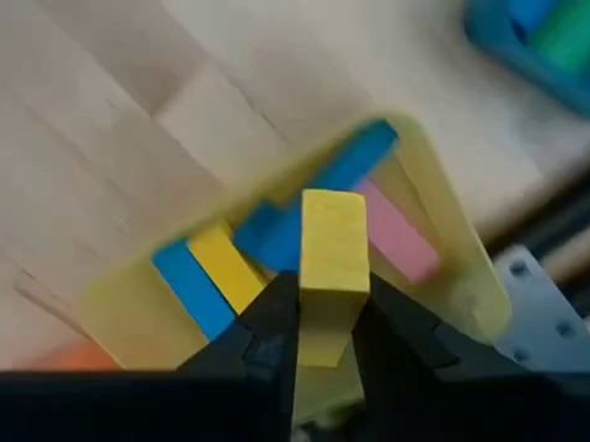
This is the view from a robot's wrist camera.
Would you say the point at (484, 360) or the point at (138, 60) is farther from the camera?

The point at (138, 60).

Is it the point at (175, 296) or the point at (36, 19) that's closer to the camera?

The point at (36, 19).

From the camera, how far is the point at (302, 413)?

0.226 m.

